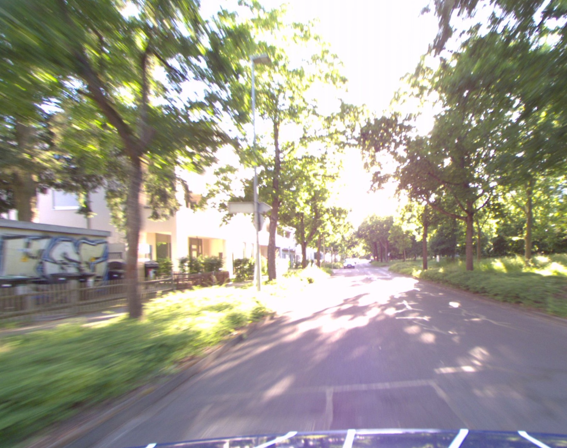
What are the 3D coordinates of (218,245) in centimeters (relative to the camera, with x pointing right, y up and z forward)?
(-630, -231, 3688)

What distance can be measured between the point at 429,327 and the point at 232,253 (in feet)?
93.4

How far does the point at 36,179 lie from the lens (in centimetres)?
1785

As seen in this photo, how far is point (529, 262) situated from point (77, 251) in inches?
990

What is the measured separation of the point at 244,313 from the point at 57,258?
8759 millimetres

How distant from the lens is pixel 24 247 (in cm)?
1270

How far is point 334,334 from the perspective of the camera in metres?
7.26

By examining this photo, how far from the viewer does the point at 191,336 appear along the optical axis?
6008 millimetres

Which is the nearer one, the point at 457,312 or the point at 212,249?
the point at 457,312

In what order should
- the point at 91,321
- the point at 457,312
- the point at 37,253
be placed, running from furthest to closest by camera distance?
the point at 37,253 > the point at 91,321 > the point at 457,312

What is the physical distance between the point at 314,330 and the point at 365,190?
46.9 ft

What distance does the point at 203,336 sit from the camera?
6.14 metres

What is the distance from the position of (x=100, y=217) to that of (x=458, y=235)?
113 feet

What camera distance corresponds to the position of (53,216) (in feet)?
88.4

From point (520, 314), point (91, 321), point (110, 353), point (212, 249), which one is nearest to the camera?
point (110, 353)

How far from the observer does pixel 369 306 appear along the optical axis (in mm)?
10705

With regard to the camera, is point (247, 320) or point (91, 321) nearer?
point (247, 320)

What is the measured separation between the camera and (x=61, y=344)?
5319 millimetres

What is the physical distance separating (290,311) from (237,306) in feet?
9.30

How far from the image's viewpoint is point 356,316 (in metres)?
9.39

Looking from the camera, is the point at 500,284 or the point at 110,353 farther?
the point at 500,284

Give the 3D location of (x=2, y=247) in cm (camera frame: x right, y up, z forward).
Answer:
(-824, -82, 1212)

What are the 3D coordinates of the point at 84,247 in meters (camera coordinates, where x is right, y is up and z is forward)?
(-7.54, -1.04, 15.03)
